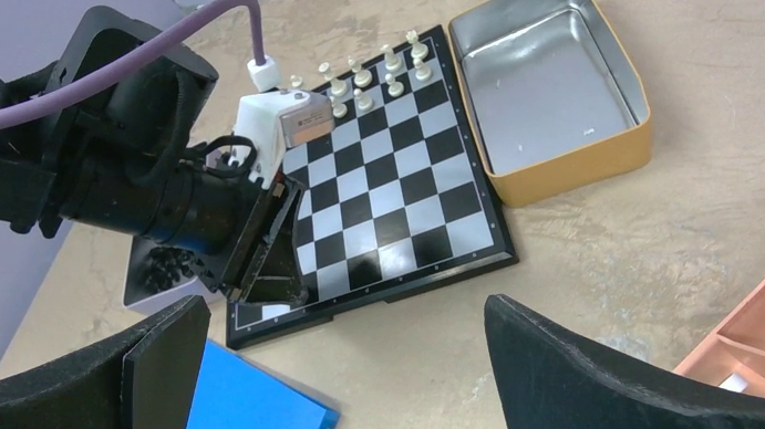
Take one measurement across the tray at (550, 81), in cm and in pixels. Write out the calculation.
Physical size ≈ 13.4 cm
Opposite edges: (470, 112), (629, 60)
Size in the image = √((629 − 470)² + (112 − 60)²) = 167 px
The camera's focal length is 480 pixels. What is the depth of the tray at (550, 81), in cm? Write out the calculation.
Depth = focal length × physical size / size in the image = 480 × 13.4 / 167 = 38.5 cm
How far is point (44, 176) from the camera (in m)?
0.24
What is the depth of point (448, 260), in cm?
38.6
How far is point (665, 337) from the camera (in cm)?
30.7
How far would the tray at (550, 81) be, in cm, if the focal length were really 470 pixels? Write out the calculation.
Depth = focal length × physical size / size in the image = 470 × 13.4 / 167 = 37.7 cm
